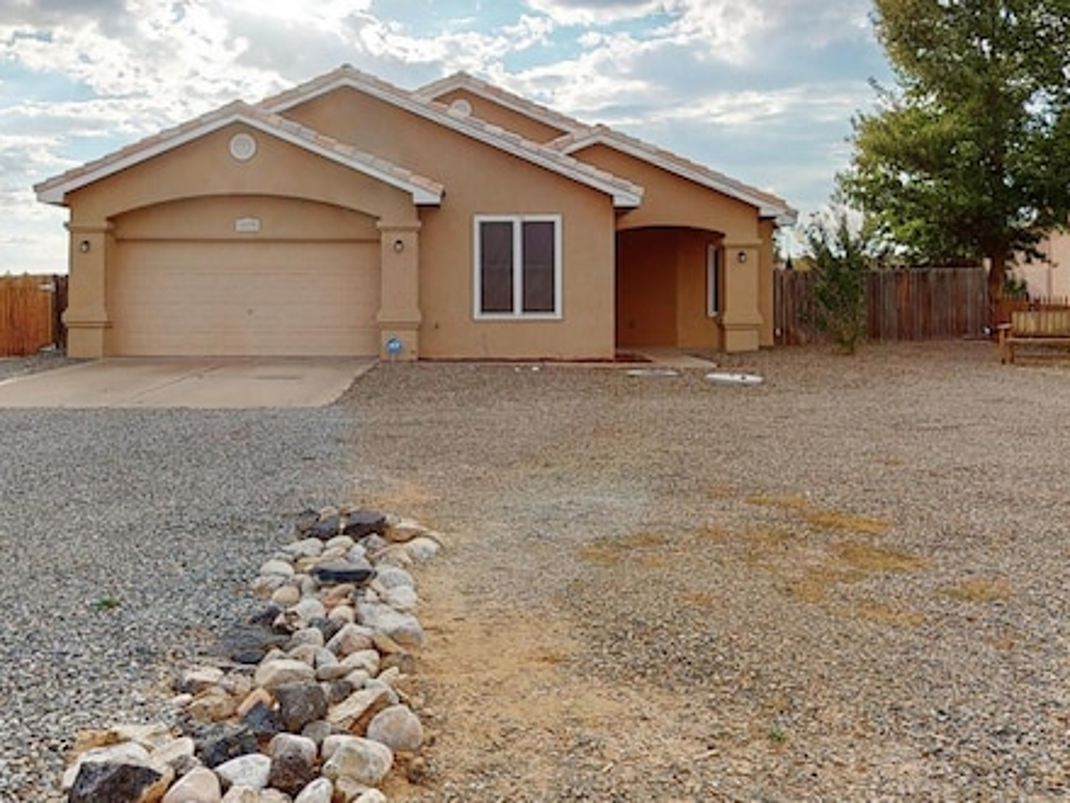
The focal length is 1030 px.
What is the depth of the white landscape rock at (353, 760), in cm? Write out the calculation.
Edges: (321, 750), (392, 768)
Actual span ~ 22.3 cm
Apparent span = sqrt((392 - 321)**2 + (768 - 750)**2) = 73 px
Depth = focal length * actual span / apparent span = 1030 * 22.3 / 73 = 314.6 cm
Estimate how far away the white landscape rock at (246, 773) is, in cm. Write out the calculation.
Edges: (214, 768), (271, 768)
Actual span ~ 17.1 cm
Apparent span = 271 - 214 = 57 px
Depth = focal length * actual span / apparent span = 1030 * 17.1 / 57 = 309.0 cm
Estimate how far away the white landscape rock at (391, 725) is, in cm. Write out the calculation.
Edges: (365, 731), (424, 731)
Actual span ~ 19.7 cm
Apparent span = 424 - 365 = 59 px
Depth = focal length * actual span / apparent span = 1030 * 19.7 / 59 = 343.9 cm
